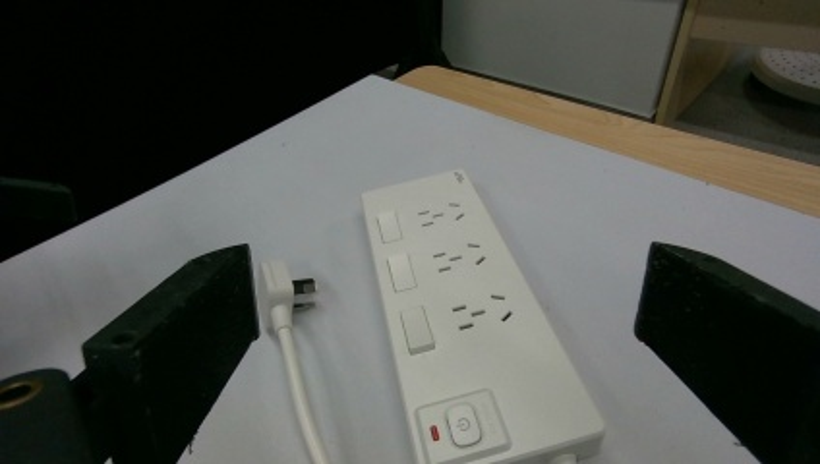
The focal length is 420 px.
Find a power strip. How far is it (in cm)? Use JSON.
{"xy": [478, 327], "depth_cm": 22.7}
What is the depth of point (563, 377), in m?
0.201
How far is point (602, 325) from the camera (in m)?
0.245
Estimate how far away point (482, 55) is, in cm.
155.9
